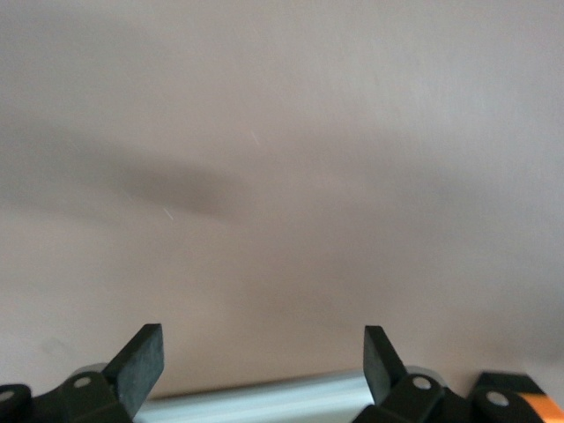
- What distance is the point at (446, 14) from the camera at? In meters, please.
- around 0.248 m
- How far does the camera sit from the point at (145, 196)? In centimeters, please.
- around 27.5 cm
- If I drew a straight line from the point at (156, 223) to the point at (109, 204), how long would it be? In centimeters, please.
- around 3.9 cm
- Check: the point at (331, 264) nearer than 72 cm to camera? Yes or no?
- yes
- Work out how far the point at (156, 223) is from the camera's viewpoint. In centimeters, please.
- around 28.6 cm
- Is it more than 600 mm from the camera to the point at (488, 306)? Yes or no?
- no
